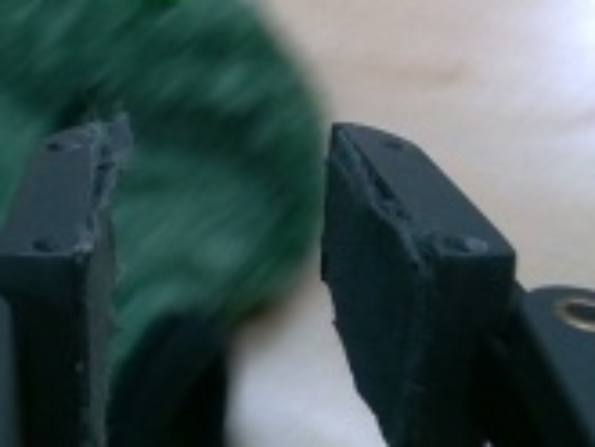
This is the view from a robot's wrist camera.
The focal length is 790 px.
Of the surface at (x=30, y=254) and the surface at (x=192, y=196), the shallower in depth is the surface at (x=30, y=254).
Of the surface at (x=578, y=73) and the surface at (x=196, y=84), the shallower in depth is the surface at (x=196, y=84).
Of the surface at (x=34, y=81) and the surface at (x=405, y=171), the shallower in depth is the surface at (x=405, y=171).
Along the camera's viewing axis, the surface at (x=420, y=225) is 76 mm out.
